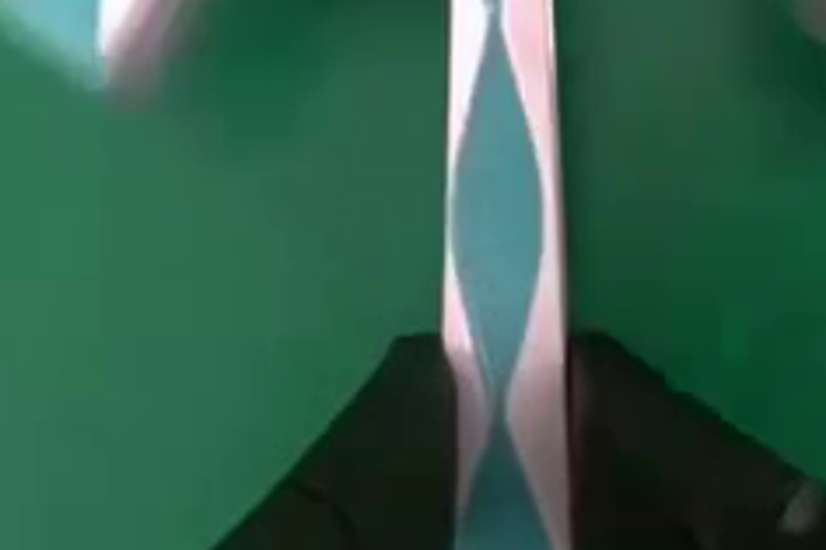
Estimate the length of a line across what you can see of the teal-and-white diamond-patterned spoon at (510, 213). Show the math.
Real size ~ 1.0 cm
Opposite edges: (446, 213), (565, 213)
Apparent size = 565 - 446 = 119 px
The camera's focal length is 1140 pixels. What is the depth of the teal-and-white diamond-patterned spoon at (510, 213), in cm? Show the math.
Distance = focal length * real size / apparent size = 1140 * 1.0 / 119 = 9.6 cm
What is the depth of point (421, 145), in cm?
10.3
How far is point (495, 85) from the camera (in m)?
0.10
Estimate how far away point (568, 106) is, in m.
0.10
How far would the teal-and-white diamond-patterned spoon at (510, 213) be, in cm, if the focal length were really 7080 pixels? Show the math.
Distance = focal length * real size / apparent size = 7080 * 1.0 / 119 = 59.5 cm
